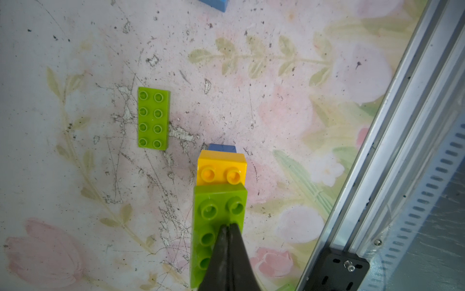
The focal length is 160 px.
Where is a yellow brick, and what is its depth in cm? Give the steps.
Location: (221, 168)
Edges: (197, 167), (246, 169)
Apparent size = √((246 - 197)² + (169 - 167)²) = 49 px
True size ≈ 3.1 cm
Depth = focal length × true size / apparent size = 160 × 3.1 / 49 = 10.1 cm
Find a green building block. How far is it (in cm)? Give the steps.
Location: (154, 98)
Edges: (151, 148), (154, 89)
Apparent size = √((154 - 151)² + (148 - 89)²) = 59 px
True size ≈ 6.2 cm
Depth = focal length × true size / apparent size = 160 × 6.2 / 59 = 16.8 cm
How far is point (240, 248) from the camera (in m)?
0.074
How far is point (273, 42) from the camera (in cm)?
17.6
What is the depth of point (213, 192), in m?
0.092
